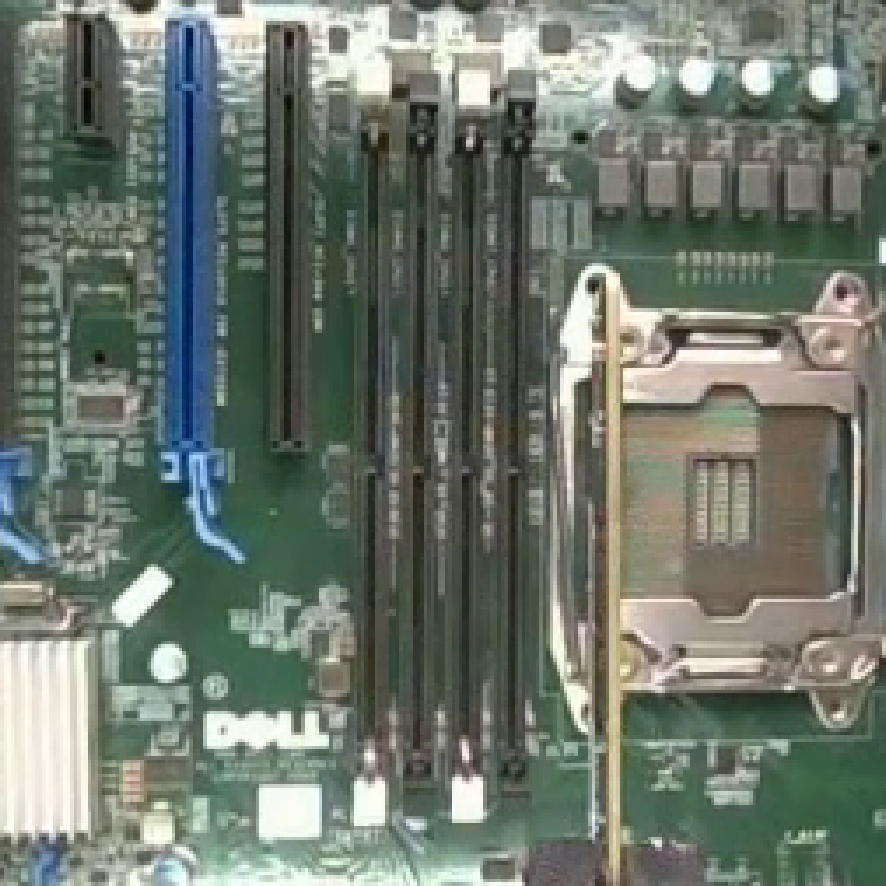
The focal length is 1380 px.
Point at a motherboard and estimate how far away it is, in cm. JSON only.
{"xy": [432, 239], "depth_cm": 29.8}
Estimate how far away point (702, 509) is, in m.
0.306
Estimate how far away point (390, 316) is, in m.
0.298
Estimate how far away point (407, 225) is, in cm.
29.8
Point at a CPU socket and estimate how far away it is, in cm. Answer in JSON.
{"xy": [758, 414], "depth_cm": 30.6}
